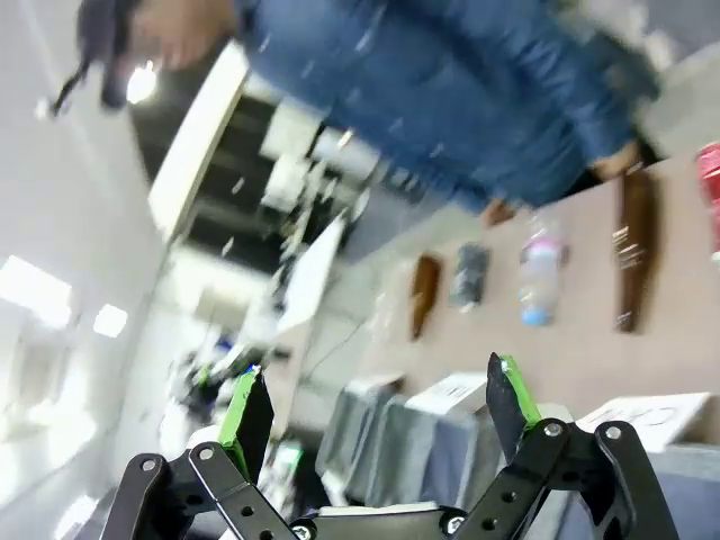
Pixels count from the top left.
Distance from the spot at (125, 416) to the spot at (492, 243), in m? Around 5.19 metres.
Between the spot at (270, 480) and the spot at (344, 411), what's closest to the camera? The spot at (344, 411) is in front.
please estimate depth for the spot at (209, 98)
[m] 3.67 metres or so.
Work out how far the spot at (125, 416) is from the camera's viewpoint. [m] Somewhere near 4.38 metres.
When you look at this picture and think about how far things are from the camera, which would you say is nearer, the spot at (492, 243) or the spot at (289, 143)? I'd say the spot at (492, 243).
